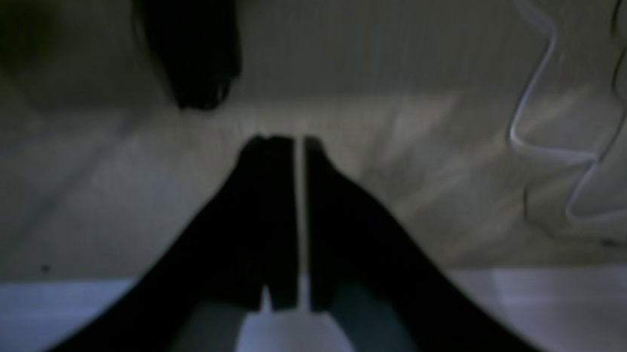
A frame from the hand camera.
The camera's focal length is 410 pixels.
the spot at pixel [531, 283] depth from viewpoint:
52 inches
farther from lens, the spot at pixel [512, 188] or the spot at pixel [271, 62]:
The spot at pixel [512, 188]
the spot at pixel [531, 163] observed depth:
35 inches
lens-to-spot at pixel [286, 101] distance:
28 inches
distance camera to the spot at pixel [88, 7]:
22 inches
